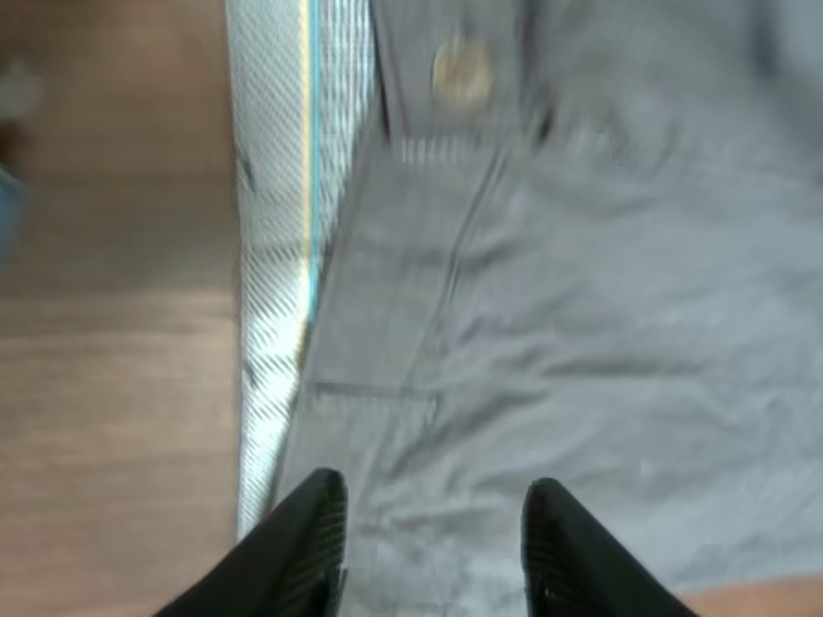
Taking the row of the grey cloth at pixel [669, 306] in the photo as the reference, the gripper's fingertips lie below it.
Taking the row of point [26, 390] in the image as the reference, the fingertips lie below it.
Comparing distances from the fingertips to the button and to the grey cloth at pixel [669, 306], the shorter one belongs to the button.
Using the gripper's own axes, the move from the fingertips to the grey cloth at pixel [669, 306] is 9.4 cm right, 4.0 cm down and 14.3 cm forward.
